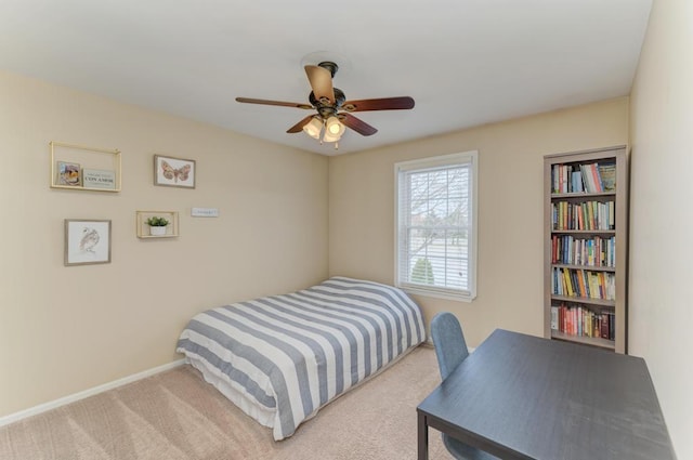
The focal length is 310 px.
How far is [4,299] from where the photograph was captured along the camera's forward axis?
2113mm

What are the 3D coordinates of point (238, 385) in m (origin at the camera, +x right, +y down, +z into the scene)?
(-0.76, 1.11, 2.20)

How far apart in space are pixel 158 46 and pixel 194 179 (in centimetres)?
144

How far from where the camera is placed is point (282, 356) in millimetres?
2107

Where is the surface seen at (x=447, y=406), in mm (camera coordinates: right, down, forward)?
(366, 639, 1120)

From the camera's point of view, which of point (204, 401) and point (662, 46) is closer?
point (662, 46)

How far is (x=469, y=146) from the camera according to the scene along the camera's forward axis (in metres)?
3.19

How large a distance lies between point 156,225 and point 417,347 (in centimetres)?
291

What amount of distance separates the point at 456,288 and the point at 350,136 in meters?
2.01

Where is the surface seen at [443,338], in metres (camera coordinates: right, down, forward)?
(0.48, 0.54, 1.54)

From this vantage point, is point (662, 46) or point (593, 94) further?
point (593, 94)

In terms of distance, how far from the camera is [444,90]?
2.34 m

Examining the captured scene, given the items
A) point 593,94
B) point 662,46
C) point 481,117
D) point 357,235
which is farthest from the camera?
point 357,235

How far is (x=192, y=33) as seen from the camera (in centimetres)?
167

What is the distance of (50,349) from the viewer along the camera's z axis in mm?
2285

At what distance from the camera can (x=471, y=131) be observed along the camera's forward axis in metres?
3.18

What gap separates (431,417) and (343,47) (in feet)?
6.17

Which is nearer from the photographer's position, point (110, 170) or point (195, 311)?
point (110, 170)

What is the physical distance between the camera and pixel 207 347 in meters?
2.61

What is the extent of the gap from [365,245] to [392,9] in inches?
113

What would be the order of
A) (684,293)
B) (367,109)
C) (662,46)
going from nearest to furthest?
1. (684,293)
2. (662,46)
3. (367,109)

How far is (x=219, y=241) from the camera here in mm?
3268

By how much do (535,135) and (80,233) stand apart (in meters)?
3.89
